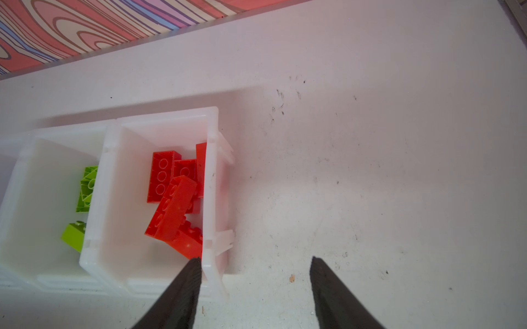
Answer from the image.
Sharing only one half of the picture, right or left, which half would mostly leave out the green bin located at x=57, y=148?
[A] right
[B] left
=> A
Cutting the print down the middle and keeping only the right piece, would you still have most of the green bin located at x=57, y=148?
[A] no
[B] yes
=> A
